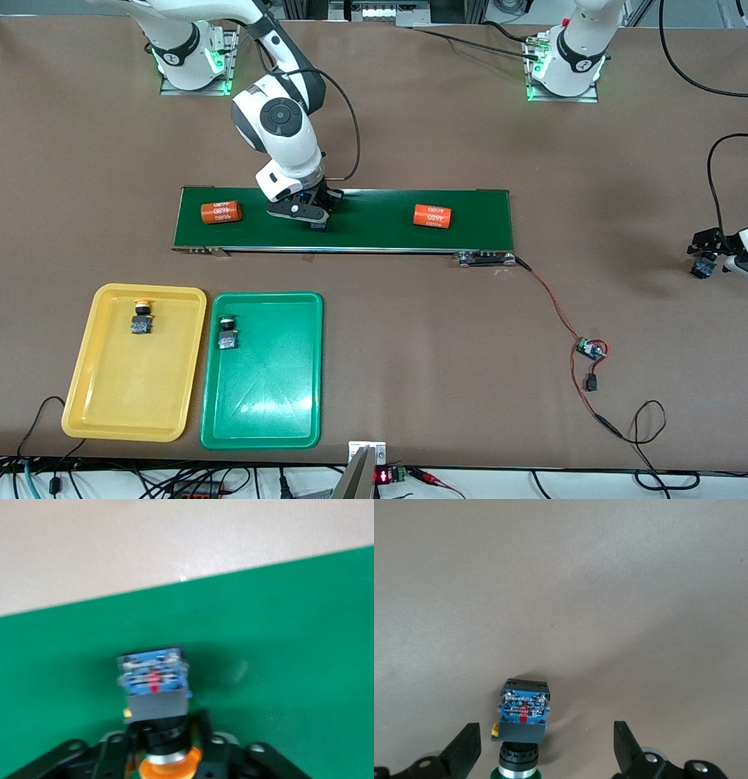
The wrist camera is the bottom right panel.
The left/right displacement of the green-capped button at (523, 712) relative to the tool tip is 0.018 metres left.
